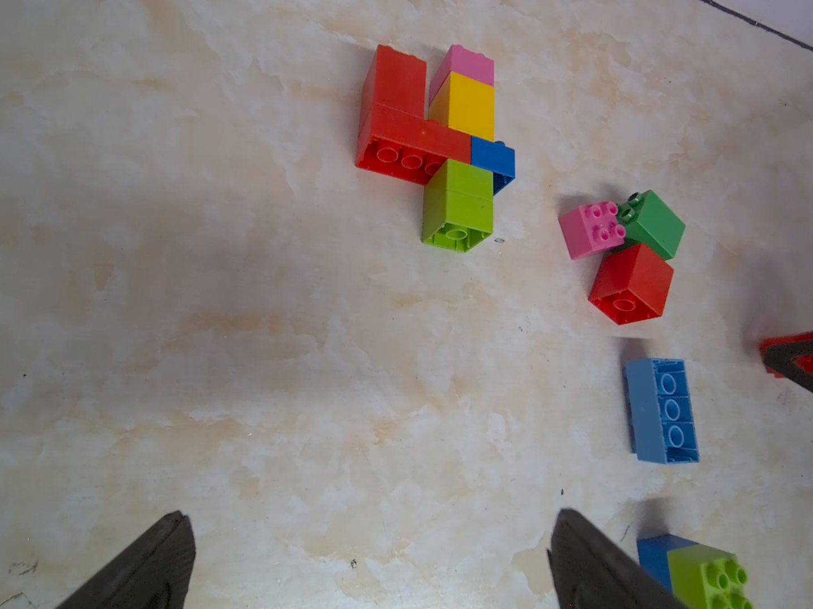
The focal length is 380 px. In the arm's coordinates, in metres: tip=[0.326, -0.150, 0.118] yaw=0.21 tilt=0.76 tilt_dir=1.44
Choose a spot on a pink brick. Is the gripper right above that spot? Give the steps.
Pink brick: pixel (592, 230)
Where the gripper would land: (304, 476)
Error right in the image ≈ 0.192 m
Error up in the image ≈ 0.147 m
Image right, in the arm's axes = (cos(yaw), sin(yaw)) = (cos(0.21), sin(0.21)) = (0.978, 0.208)
Image up, in the arm's axes = (-sin(yaw), cos(yaw)) = (-0.208, 0.978)
Move = error right × image right + error up × image up = 0.192 × (0.978, 0.208) + 0.147 × (-0.208, 0.978) = (0.157, 0.184) m
Target = tip + move = (0.326, -0.150) + (0.157, 0.184) = (0.483, 0.034) m
Distance to move = √(0.157² + 0.184²) = 0.242 m
Lined up (within 0.02 m)? 0.242 ≥ 0.02, so no
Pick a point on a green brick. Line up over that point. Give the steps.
Green brick: pixel (652, 223)
Where the gripper would land: (304, 476)
Error right in the image ≈ 0.234 m
Error up in the image ≈ 0.152 m
Image right, in the arm's axes = (cos(yaw), sin(yaw)) = (cos(0.21), sin(0.21)) = (0.978, 0.208)
Image up, in the arm's axes = (-sin(yaw), cos(yaw)) = (-0.208, 0.978)
Move = error right × image right + error up × image up = 0.234 × (0.978, 0.208) + 0.152 × (-0.208, 0.978) = (0.197, 0.197) m
Target = tip + move = (0.326, -0.150) + (0.197, 0.197) = (0.523, 0.047) m
Distance to move = √(0.197² + 0.197²) = 0.279 m
Lined up already (within 0.02 m)? 0.279 ≥ 0.02, so no
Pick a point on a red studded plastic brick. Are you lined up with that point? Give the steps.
Red studded plastic brick: pixel (633, 282)
Where the gripper would land: (304, 476)
Error right in the image ≈ 0.209 m
Error up in the image ≈ 0.109 m
Image right, in the arm's axes = (cos(yaw), sin(yaw)) = (cos(0.21), sin(0.21)) = (0.978, 0.208)
Image up, in the arm's axes = (-sin(yaw), cos(yaw)) = (-0.208, 0.978)
Move = error right × image right + error up × image up = 0.209 × (0.978, 0.208) + 0.109 × (-0.208, 0.978) = (0.182, 0.150) m
Target = tip + move = (0.326, -0.150) + (0.182, 0.150) = (0.508, 0.000) m
Distance to move = √(0.182² + 0.150²) = 0.236 m
Lined up (within 0.02 m)? 0.236 ≥ 0.02, so no
